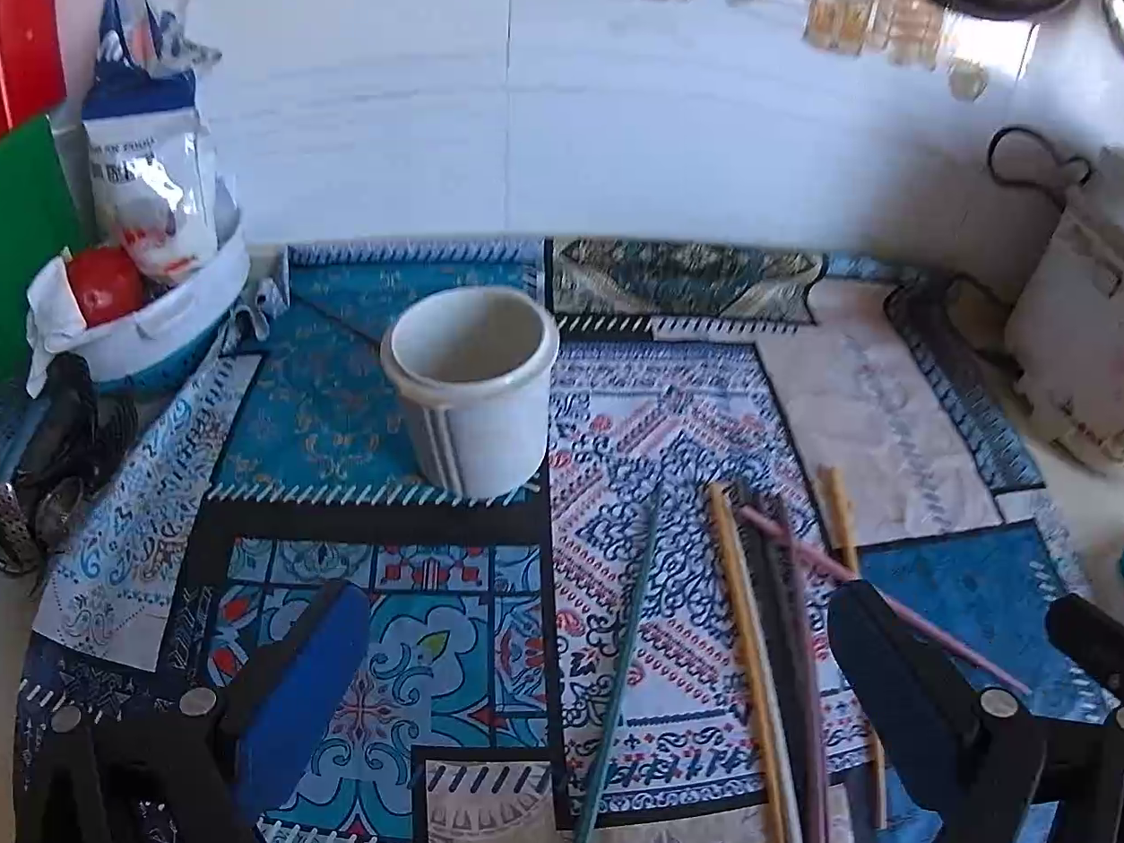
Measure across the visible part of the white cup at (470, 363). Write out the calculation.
Actual size ≈ 12.3 cm
Endpoints: (470, 286), (470, 499)
Size in pixels = 499 − 286 = 213 px
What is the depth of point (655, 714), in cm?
24.7
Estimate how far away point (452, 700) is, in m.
0.243
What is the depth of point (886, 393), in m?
0.423
